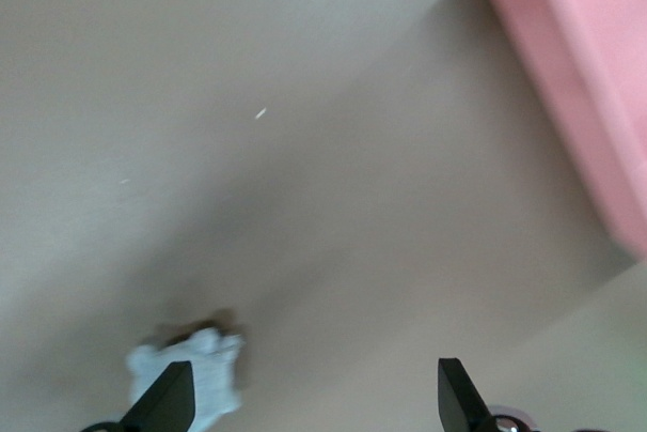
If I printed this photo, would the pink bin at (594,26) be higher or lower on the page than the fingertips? higher
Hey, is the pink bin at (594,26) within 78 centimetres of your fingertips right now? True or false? true
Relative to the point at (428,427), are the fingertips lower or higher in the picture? higher
